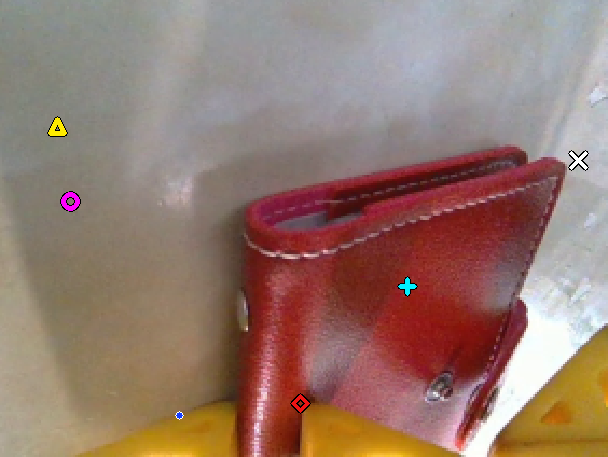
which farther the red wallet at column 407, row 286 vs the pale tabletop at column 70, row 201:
red wallet
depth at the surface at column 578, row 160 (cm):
14.3
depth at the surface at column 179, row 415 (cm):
8.0
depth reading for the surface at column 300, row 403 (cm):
7.9
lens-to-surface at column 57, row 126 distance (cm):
5.0
